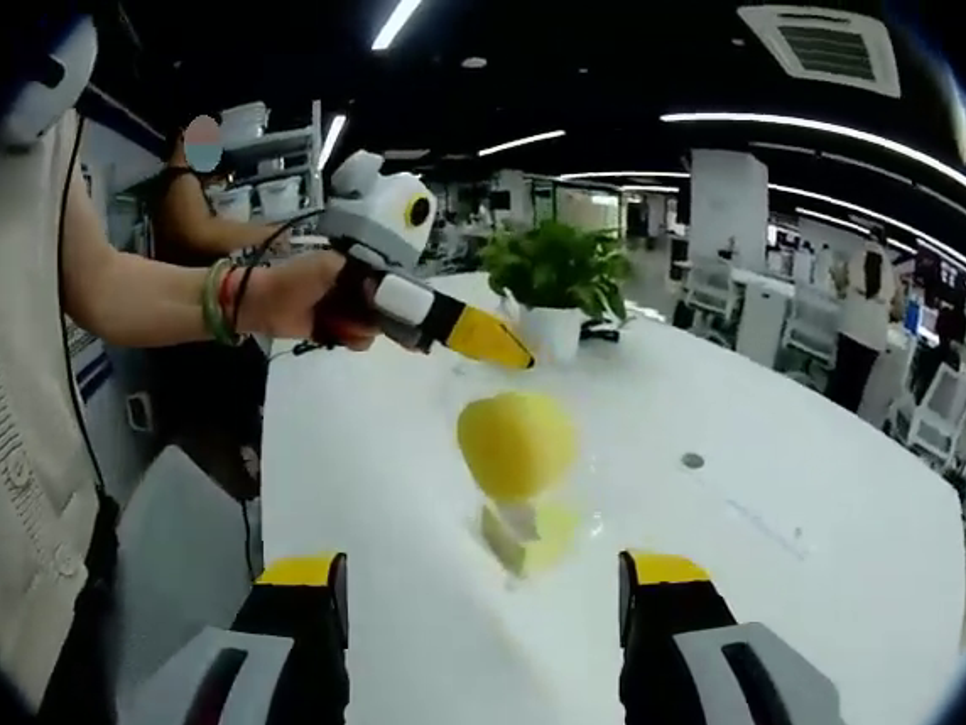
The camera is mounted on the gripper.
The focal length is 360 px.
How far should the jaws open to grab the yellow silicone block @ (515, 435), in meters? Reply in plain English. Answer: The span of the yellow silicone block @ (515, 435) from edge to edge is 0.075 metres.
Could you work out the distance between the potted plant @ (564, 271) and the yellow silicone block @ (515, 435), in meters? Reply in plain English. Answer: The straight-line distance between the potted plant @ (564, 271) and the yellow silicone block @ (515, 435) is 0.571 metres.
